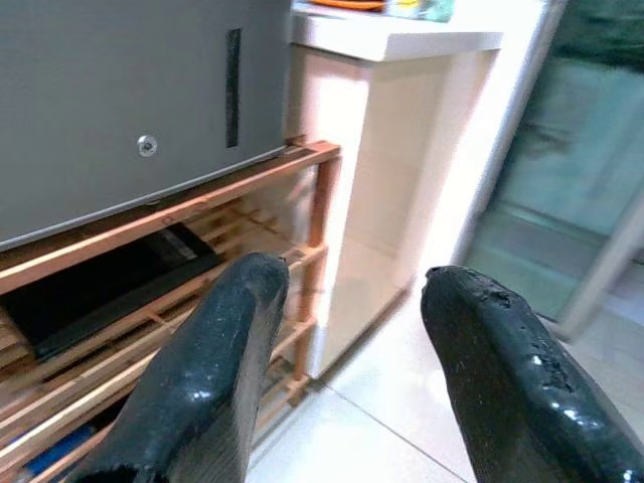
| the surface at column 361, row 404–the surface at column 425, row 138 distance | 591 mm |
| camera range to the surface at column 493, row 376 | 67 mm |
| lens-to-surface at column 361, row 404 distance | 909 mm |
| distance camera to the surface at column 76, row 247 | 336 mm |
